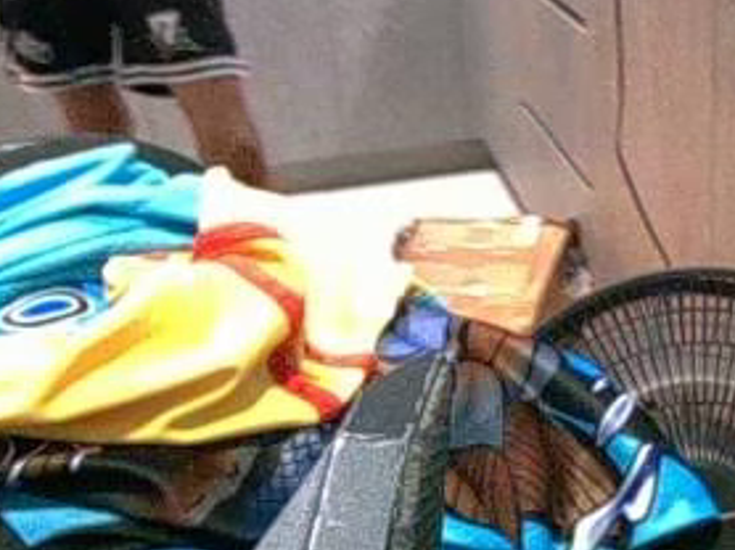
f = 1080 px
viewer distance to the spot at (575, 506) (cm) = 37.9
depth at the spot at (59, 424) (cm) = 31.9
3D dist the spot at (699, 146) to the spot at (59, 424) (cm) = 80.0
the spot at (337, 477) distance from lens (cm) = 8.7
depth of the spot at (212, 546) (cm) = 31.9
